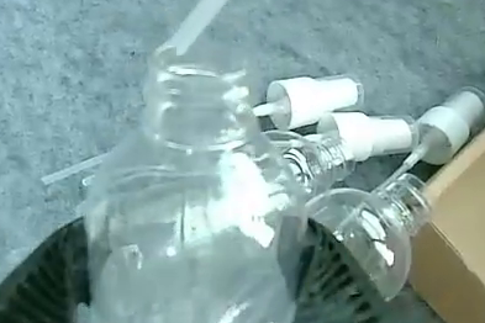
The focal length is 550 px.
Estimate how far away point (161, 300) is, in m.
0.11
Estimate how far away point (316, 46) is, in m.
0.28
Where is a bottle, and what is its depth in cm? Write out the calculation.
Pixel: (194, 210)
Endpoints: (88, 233), (305, 233)
Span in the image = 305 - 88 = 217 px
Physical span: about 4.4 cm
Distance from the camera = focal length * physical span / span in the image = 550 * 4.4 / 217 = 11.2 cm
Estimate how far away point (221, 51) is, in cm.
27.0
